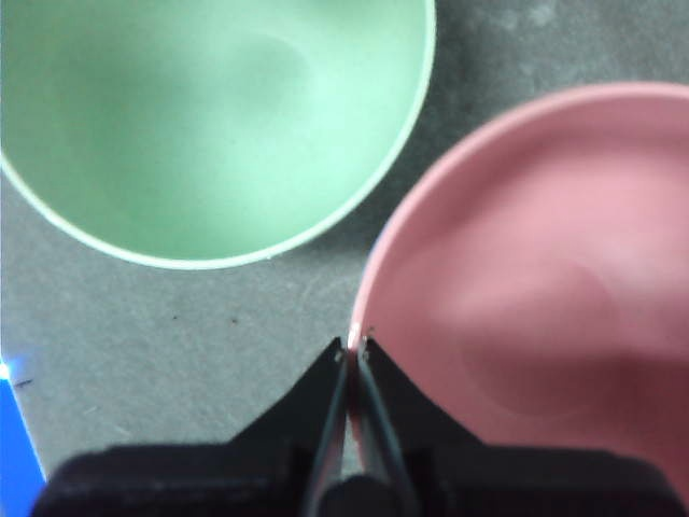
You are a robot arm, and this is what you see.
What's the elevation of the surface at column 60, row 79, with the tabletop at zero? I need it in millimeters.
40 mm
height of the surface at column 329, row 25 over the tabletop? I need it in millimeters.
16 mm
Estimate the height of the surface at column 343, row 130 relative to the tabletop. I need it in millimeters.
16 mm
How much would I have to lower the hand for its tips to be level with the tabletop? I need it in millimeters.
82 mm
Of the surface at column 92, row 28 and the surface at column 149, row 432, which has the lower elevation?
the surface at column 149, row 432
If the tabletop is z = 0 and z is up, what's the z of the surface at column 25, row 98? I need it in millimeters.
55 mm
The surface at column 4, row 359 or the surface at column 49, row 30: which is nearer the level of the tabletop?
the surface at column 4, row 359
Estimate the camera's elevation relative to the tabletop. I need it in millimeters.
216 mm
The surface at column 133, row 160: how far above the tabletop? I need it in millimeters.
25 mm
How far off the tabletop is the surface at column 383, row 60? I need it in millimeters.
39 mm
